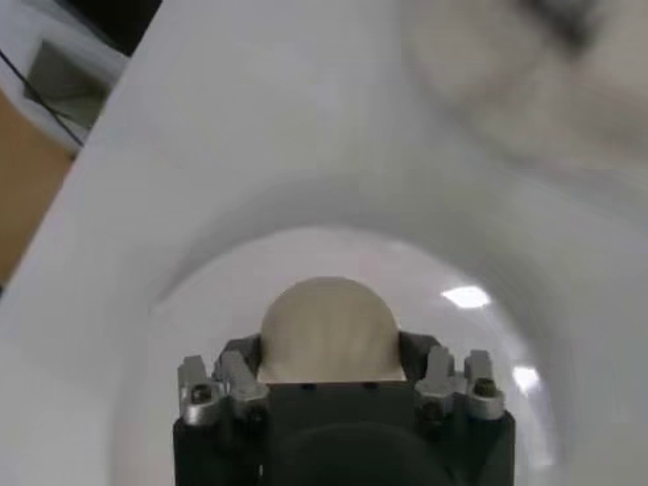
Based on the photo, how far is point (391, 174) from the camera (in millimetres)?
340

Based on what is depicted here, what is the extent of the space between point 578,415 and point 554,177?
184 millimetres

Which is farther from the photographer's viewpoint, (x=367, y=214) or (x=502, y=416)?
(x=367, y=214)

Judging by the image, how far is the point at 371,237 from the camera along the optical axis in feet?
1.013

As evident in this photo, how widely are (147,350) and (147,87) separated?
20.2cm

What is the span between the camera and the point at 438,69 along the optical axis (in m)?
0.341

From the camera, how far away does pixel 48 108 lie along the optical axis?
88.7 cm

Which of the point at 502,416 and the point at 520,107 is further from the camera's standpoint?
the point at 520,107

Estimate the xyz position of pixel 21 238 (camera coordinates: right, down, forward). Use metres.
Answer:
(-0.748, -0.011, 1.061)

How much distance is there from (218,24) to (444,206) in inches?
9.01

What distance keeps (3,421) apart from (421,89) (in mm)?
409

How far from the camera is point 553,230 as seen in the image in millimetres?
339

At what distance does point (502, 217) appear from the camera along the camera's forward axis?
0.339 m

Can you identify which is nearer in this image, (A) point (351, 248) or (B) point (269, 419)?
(B) point (269, 419)

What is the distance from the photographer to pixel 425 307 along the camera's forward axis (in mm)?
318

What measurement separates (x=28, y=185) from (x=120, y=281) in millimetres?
955

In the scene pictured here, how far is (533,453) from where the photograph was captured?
310 mm

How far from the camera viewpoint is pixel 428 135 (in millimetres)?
342

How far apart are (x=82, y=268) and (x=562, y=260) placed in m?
0.371

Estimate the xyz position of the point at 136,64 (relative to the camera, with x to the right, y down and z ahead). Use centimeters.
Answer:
(-14.8, -14.1, 34.2)

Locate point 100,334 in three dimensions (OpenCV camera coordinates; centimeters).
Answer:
(-17.0, 7.0, 32.7)
